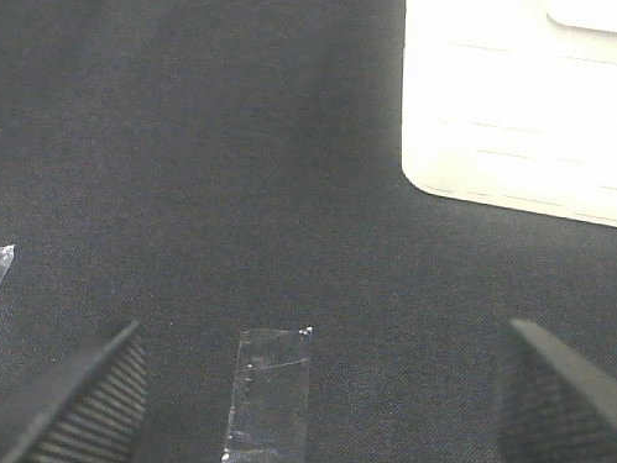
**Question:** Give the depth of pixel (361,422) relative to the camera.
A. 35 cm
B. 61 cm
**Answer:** A

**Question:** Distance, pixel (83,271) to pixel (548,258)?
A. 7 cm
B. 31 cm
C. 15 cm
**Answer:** B

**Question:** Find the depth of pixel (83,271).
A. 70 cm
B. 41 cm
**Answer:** B

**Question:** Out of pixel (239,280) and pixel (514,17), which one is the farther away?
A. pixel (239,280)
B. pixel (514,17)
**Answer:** A

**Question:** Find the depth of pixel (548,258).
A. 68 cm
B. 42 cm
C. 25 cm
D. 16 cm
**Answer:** B

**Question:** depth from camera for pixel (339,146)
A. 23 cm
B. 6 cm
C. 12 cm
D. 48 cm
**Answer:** D

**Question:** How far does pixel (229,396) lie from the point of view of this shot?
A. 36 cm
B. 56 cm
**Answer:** A

